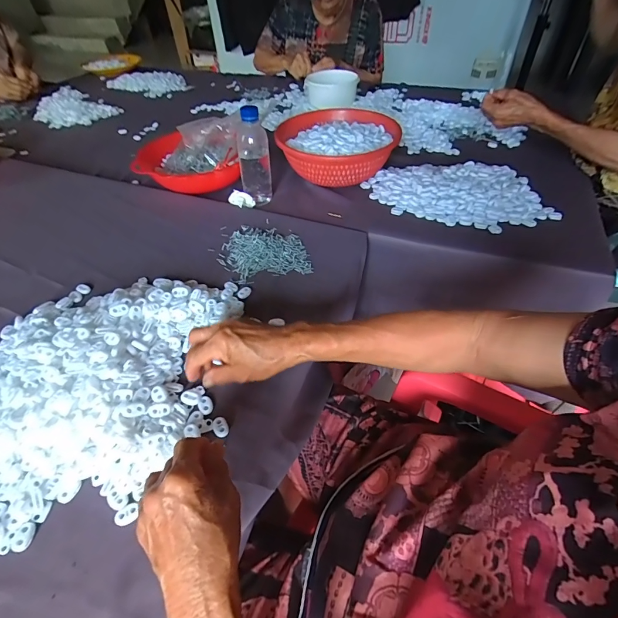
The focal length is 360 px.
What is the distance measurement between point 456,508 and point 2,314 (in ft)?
2.054

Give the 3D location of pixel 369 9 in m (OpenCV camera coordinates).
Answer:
(0.200, -0.997, 1.188)

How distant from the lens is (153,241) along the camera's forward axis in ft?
2.103

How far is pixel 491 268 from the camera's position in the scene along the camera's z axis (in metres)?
0.619

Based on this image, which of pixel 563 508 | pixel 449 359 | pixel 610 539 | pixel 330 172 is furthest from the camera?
pixel 330 172

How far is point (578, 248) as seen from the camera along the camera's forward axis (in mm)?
620

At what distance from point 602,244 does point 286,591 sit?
74.5 centimetres

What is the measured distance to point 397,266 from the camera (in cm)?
68.2

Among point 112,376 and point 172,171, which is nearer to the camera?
point 112,376

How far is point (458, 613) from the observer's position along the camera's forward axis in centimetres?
20.8

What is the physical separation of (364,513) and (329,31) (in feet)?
4.876

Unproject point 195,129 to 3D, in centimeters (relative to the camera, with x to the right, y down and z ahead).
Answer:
(-22.1, -34.9, 69.6)

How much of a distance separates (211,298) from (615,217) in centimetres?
79.7

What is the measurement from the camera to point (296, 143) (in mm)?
747

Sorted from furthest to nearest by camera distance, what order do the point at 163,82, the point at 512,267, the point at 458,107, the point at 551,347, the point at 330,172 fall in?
the point at 163,82, the point at 458,107, the point at 330,172, the point at 512,267, the point at 551,347

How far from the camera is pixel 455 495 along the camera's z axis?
288 millimetres

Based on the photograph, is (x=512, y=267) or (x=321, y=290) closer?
(x=321, y=290)

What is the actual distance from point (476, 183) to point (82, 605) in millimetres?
821

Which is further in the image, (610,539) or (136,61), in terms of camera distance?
(136,61)

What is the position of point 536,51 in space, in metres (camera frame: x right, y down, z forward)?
(1.232, -1.393, 1.933)

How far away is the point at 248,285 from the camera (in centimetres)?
54.8

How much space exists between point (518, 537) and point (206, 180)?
0.721 meters

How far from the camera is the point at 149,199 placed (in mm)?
735
